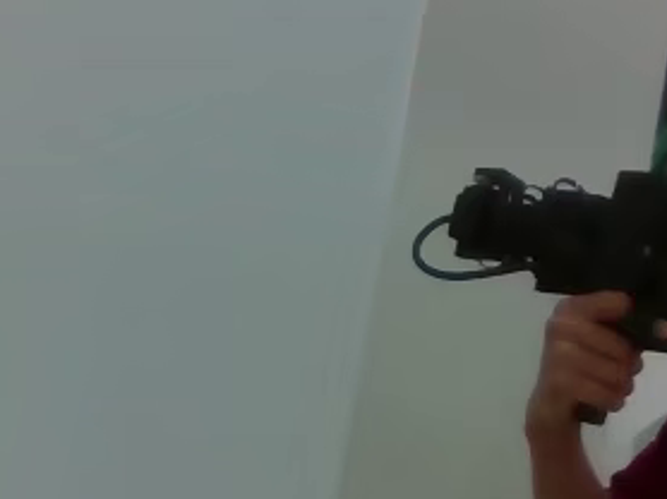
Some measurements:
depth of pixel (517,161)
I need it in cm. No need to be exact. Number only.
191
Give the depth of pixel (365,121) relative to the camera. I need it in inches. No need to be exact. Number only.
36
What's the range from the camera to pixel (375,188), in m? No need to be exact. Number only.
0.90
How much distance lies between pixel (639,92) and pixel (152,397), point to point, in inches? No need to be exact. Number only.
49
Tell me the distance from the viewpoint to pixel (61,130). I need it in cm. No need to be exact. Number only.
87
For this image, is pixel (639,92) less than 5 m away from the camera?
Yes.
